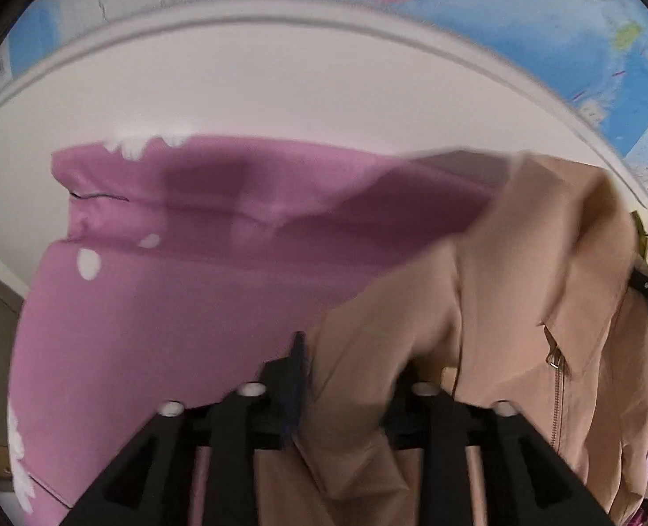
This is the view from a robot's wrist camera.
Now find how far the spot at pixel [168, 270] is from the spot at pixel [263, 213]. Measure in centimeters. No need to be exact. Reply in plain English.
Straight-line distance, the spot at pixel [263, 213] to the spot at pixel [168, 270]: 9 cm.
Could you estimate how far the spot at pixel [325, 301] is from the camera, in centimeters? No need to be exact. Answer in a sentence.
In this image, the depth of the spot at pixel [325, 301] is roughly 19 cm.
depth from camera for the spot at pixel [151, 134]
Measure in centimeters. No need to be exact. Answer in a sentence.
Looking through the camera, the spot at pixel [151, 134] is about 19 cm away.
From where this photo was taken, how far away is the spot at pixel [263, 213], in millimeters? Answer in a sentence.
The spot at pixel [263, 213] has a depth from the camera of 217 mm.
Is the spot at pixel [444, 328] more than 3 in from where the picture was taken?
Yes.
